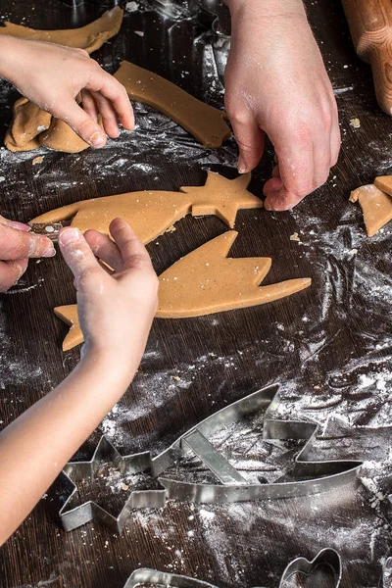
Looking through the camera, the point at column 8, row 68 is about 0.926 m away.
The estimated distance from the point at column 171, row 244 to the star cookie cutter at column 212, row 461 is 0.228 m.
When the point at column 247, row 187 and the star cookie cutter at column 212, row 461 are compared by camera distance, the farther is the point at column 247, row 187.
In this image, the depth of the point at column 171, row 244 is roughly 0.950 m.
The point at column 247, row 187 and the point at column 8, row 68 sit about 0.231 m from each other.
